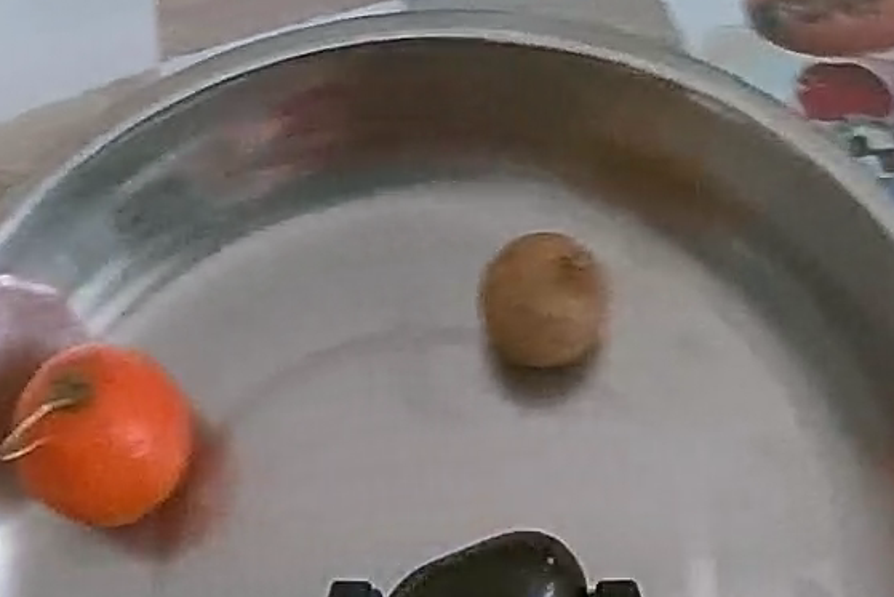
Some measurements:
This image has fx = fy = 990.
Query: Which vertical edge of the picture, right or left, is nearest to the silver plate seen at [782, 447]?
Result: Right
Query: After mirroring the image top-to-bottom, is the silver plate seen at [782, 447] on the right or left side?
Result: Right
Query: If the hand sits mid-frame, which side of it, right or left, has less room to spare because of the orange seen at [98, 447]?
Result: Left
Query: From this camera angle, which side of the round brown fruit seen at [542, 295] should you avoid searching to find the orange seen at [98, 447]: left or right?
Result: Right
